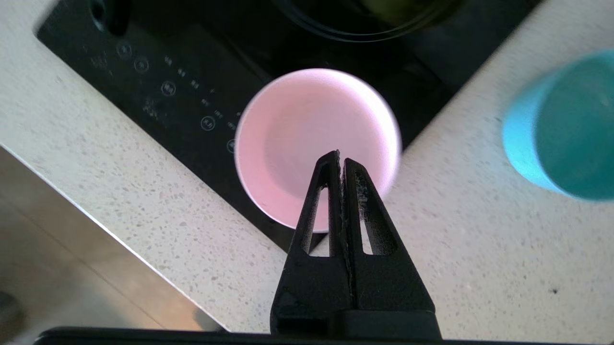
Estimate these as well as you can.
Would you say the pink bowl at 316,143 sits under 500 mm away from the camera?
yes
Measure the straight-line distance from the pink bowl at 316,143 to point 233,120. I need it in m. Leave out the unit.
0.077
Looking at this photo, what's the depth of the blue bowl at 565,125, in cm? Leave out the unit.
26.7
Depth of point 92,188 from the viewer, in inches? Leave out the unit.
11.4
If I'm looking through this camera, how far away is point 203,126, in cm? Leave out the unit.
27.9
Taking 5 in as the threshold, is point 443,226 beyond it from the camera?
yes
